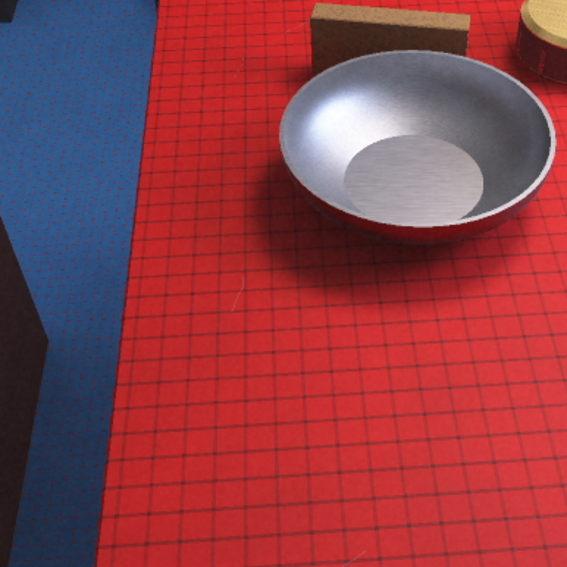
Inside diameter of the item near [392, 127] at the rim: 15.1 cm
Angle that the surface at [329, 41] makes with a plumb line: 0°
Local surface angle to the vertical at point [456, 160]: 90°
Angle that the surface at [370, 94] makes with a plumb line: 44°
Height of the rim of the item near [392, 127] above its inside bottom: 3.8 cm
